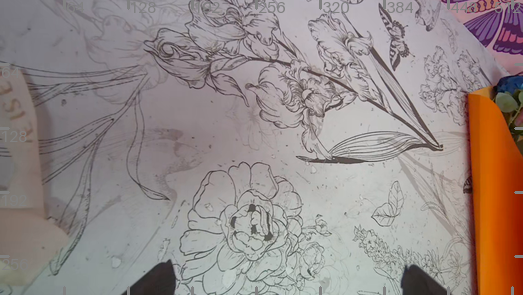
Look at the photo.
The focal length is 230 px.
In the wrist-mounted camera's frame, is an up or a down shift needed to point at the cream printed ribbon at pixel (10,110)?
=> Up
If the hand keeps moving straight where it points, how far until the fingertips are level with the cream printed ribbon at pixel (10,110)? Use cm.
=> 7.7 centimeters
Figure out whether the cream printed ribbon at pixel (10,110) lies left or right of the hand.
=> Left
